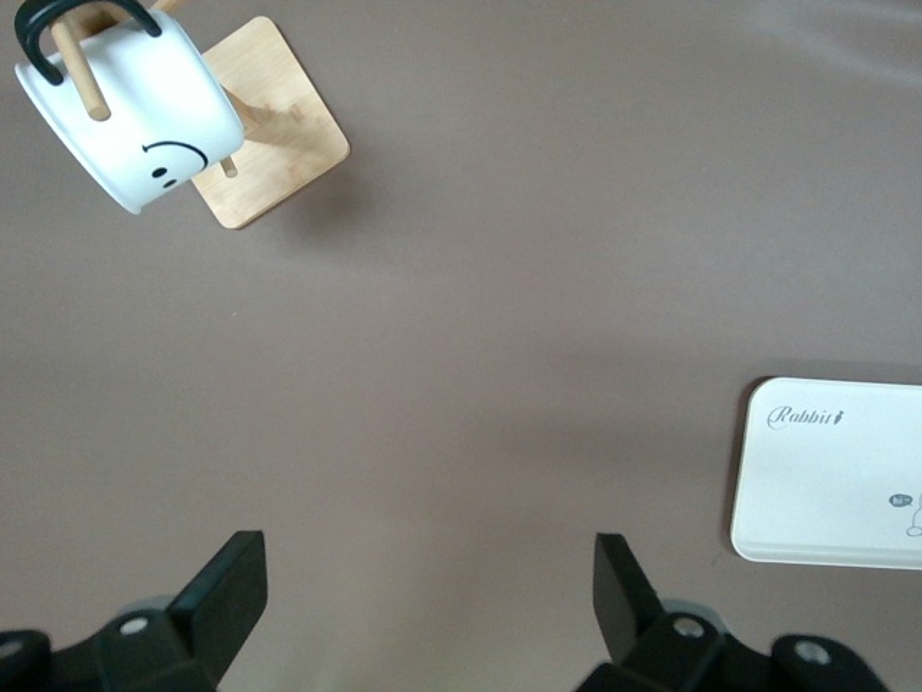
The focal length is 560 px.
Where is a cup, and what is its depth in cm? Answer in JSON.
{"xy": [175, 123], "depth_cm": 31.5}
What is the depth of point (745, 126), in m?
0.593
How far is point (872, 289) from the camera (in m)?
0.620
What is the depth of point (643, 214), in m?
0.605
